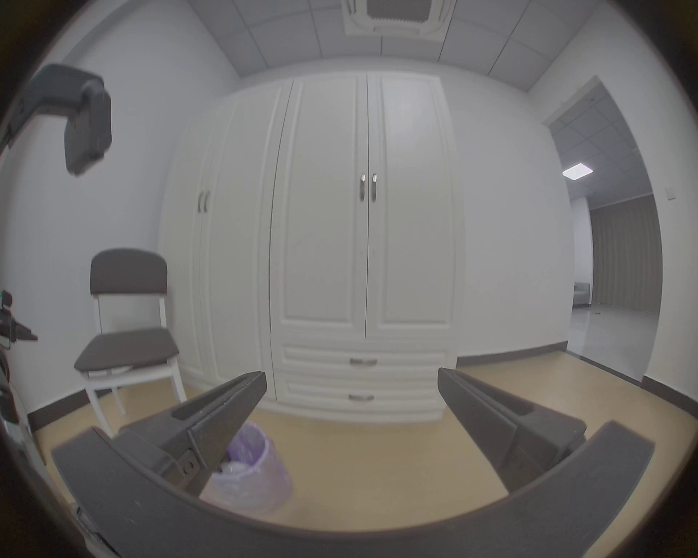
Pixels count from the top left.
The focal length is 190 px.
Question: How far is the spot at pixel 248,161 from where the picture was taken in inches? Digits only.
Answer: 28.8

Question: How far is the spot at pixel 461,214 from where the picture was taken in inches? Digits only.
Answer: 26.5

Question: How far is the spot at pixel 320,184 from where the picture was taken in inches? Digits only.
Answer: 28.1

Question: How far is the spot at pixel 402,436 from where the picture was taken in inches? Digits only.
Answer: 25.7

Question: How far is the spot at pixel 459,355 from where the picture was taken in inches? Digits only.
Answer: 47.9

